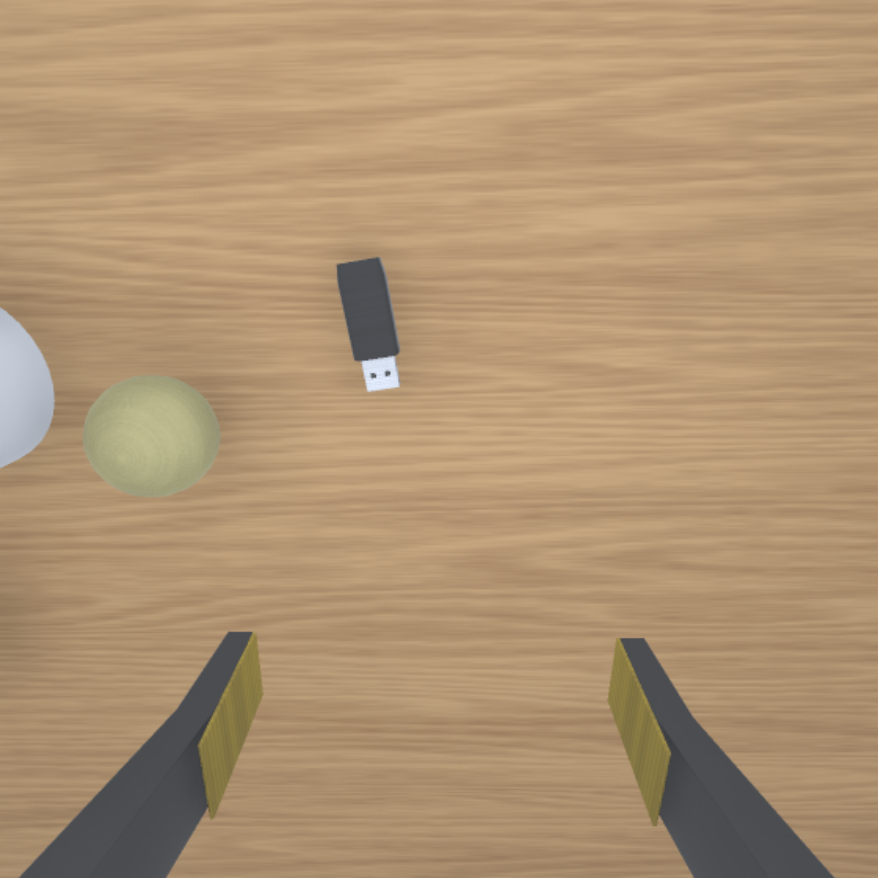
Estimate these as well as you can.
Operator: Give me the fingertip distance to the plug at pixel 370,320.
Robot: 113 millimeters.
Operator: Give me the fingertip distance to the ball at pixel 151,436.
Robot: 113 millimeters.
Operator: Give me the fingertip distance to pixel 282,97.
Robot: 181 millimeters.
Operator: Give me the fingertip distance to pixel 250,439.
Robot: 117 millimeters.
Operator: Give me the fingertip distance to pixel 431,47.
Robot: 186 millimeters.
